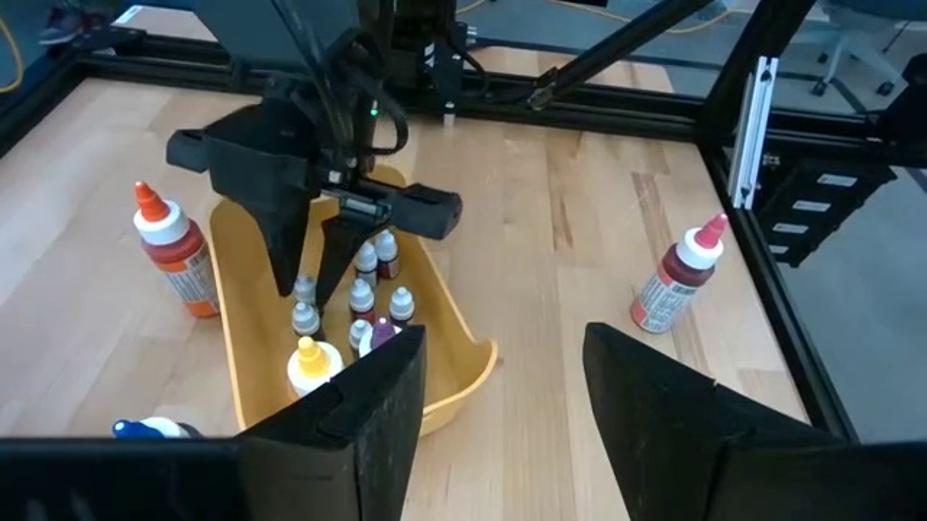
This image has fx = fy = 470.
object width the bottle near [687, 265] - 3.3 centimeters
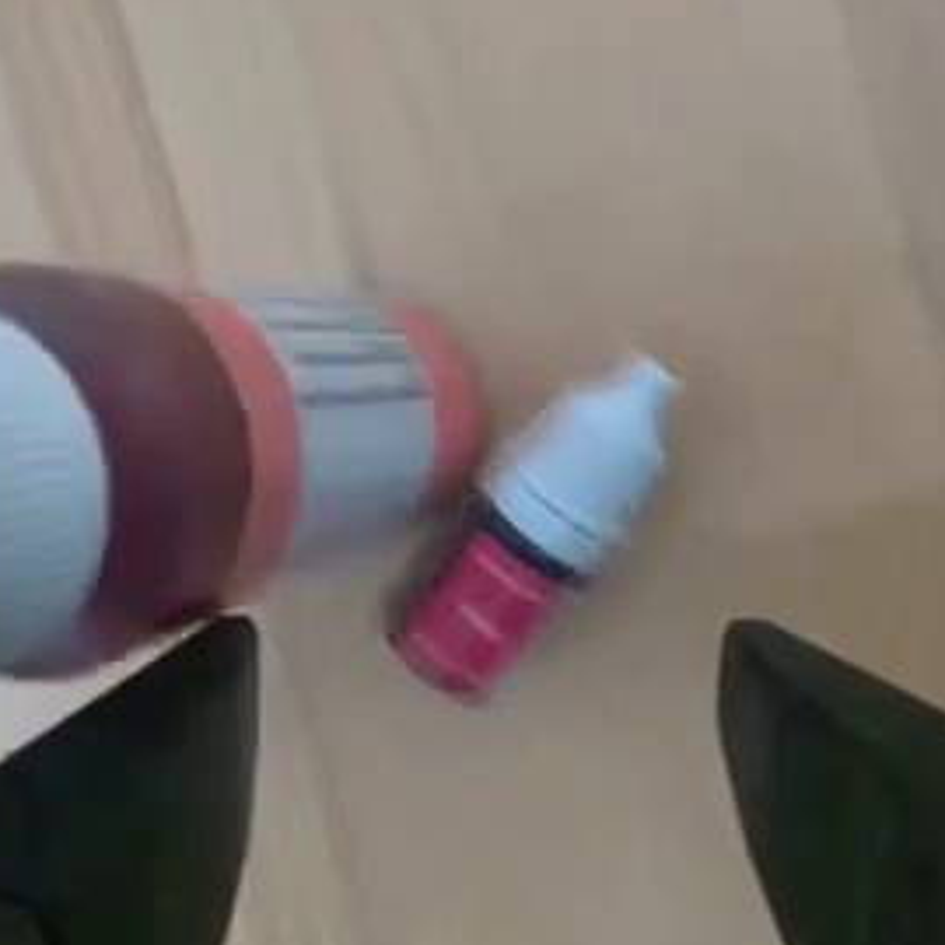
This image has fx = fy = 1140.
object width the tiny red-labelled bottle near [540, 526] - 1.7 centimeters
